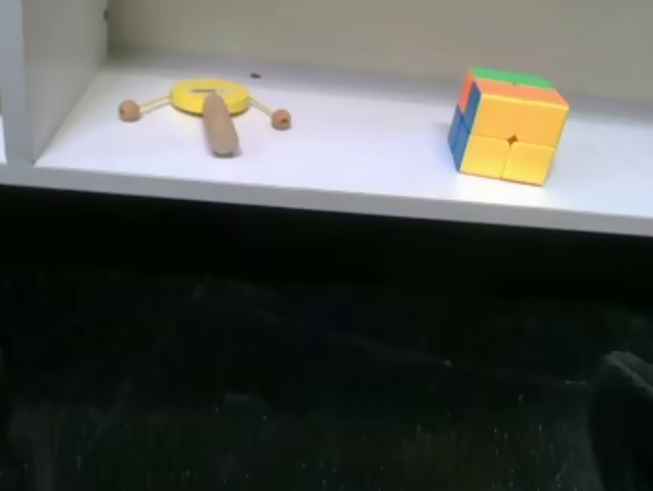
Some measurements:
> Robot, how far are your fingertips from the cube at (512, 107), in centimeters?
25.6 cm
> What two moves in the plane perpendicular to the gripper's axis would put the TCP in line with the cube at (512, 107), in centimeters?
right: 10.7 cm, then down: 5.0 cm
